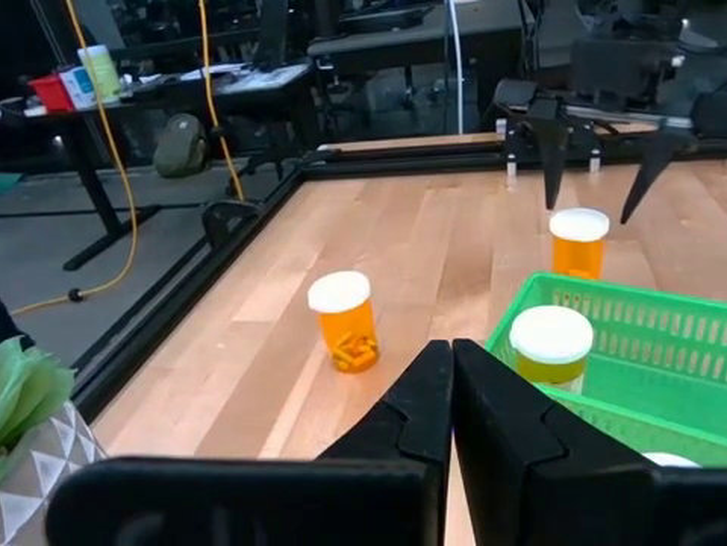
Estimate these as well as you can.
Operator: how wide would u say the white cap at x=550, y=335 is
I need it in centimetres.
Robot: Approximately 4.5 cm.
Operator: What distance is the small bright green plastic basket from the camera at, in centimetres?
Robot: Approximately 32.3 cm.
